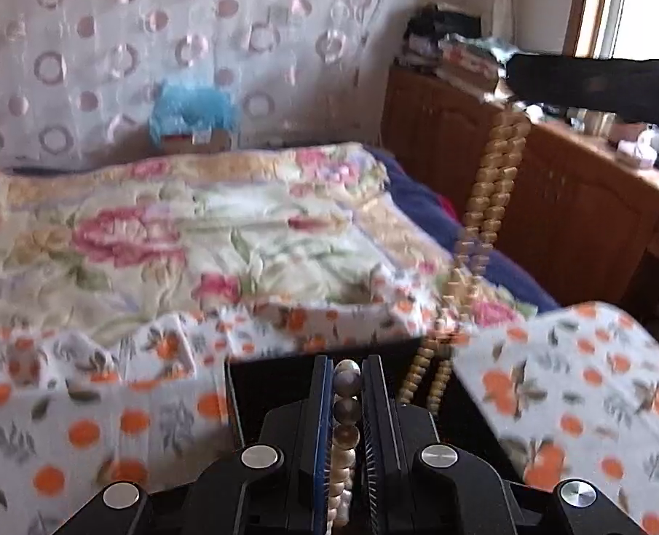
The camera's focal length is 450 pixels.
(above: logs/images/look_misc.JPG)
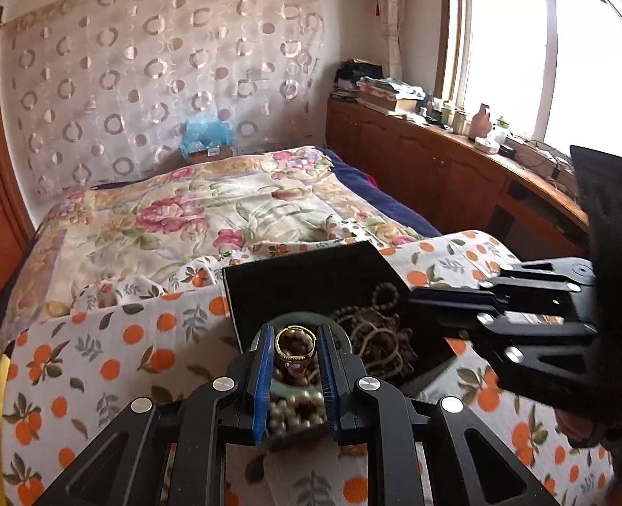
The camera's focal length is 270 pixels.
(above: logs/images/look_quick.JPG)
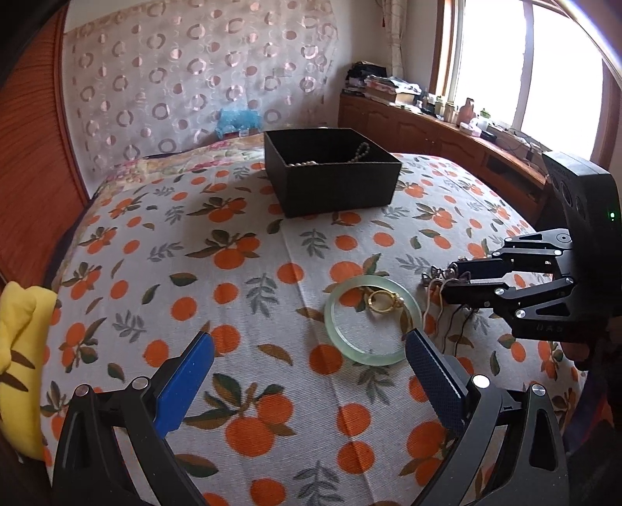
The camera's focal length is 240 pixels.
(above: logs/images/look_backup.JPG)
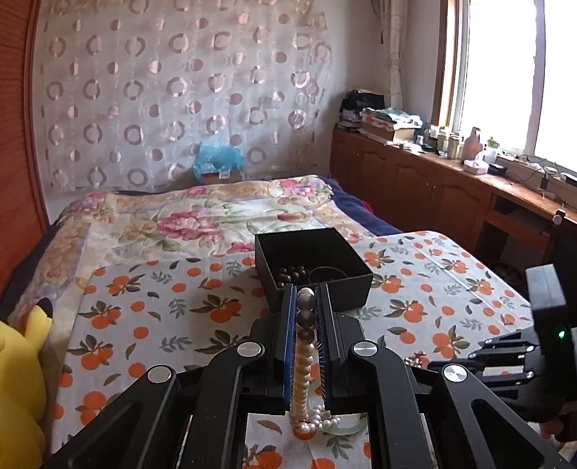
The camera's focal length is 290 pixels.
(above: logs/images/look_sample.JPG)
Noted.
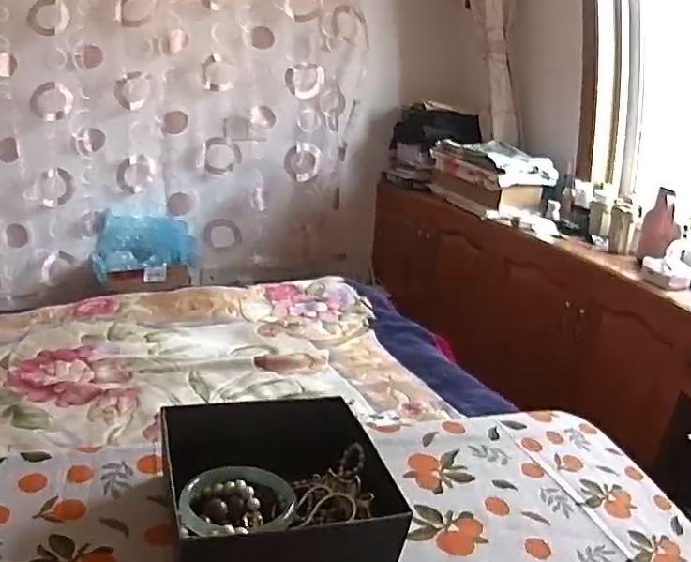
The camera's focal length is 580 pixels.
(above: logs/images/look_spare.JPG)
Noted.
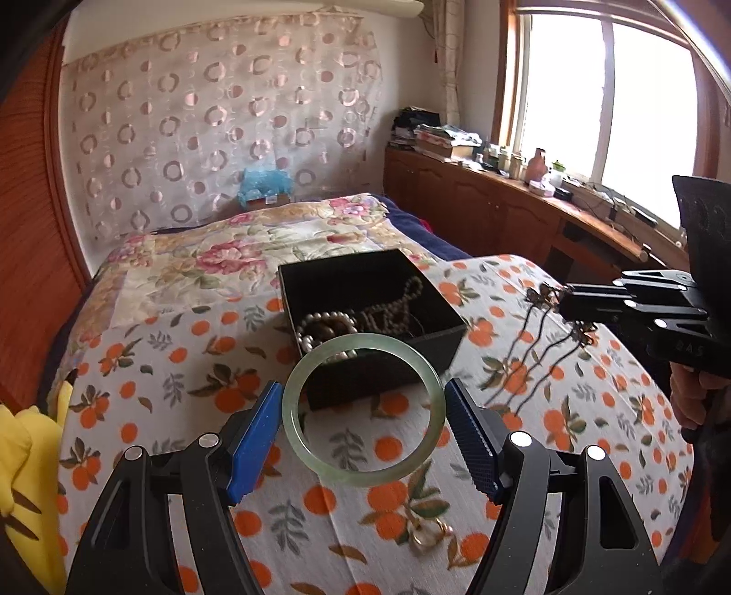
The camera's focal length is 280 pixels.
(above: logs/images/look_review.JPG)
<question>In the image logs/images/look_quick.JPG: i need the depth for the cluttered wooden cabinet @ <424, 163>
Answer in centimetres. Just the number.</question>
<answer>138.7</answer>
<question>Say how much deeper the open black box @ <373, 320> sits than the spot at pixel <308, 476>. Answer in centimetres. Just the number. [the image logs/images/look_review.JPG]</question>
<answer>10.5</answer>
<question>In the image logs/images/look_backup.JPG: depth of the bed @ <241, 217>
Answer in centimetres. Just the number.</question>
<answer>23.4</answer>
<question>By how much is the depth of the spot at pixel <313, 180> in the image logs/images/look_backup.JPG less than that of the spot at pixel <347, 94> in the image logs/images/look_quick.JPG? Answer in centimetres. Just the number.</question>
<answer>160.3</answer>
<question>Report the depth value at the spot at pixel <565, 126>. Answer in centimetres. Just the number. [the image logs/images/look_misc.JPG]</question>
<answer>143.3</answer>
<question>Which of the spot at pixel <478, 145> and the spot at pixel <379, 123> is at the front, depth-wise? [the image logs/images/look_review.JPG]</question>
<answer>spot at pixel <478, 145></answer>
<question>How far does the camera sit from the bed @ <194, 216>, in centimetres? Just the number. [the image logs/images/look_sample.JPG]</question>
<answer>123.8</answer>
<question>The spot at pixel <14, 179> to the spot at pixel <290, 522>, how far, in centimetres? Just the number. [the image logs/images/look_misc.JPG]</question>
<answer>134.5</answer>
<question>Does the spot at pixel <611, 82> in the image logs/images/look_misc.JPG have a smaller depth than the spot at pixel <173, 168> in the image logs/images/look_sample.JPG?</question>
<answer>yes</answer>
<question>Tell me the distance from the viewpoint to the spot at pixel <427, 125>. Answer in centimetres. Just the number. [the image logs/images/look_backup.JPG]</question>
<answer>122.6</answer>
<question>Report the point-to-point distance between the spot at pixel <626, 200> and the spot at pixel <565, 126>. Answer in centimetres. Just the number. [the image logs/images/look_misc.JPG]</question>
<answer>44.8</answer>
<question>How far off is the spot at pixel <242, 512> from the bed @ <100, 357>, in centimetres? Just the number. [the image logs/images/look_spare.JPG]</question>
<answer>94.9</answer>
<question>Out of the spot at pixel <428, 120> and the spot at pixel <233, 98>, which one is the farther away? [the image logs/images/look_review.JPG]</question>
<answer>spot at pixel <428, 120></answer>
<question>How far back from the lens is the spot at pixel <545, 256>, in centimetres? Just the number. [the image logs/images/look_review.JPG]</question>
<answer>114.6</answer>
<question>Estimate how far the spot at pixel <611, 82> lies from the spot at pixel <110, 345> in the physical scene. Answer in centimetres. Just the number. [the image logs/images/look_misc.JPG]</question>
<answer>71.6</answer>
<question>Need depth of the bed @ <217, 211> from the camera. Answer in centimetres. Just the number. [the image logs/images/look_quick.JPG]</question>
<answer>89.4</answer>
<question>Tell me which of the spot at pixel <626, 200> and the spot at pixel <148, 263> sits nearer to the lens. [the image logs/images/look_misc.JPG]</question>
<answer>spot at pixel <148, 263></answer>
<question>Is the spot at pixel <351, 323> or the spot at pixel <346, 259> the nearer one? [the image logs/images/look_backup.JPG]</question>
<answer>spot at pixel <351, 323></answer>
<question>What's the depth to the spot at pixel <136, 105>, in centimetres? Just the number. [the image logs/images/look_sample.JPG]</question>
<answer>168.2</answer>
